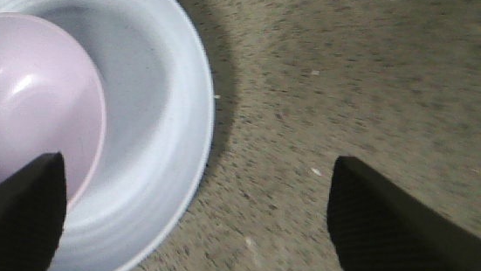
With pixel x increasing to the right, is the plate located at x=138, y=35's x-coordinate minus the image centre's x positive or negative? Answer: Negative.
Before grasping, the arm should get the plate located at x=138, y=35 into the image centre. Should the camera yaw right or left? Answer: Left.
